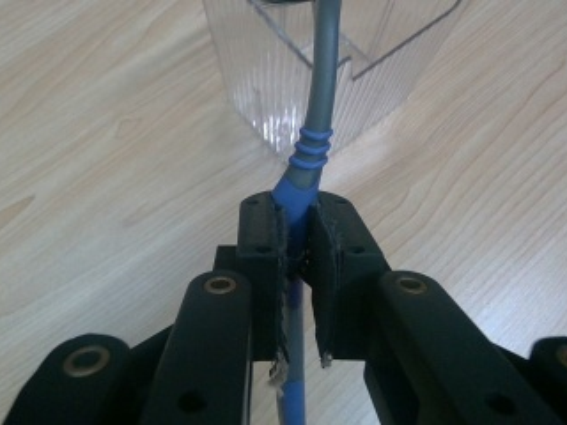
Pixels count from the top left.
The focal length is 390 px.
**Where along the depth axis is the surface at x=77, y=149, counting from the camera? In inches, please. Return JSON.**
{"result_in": 9.7}

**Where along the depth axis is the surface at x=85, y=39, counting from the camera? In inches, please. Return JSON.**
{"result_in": 10.8}

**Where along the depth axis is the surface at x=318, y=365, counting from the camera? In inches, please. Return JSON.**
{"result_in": 8.2}

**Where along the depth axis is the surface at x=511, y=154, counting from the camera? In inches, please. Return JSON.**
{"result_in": 10.2}

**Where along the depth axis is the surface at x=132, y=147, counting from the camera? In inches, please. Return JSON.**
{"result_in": 9.7}

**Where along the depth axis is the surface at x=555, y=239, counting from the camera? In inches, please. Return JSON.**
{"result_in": 9.4}

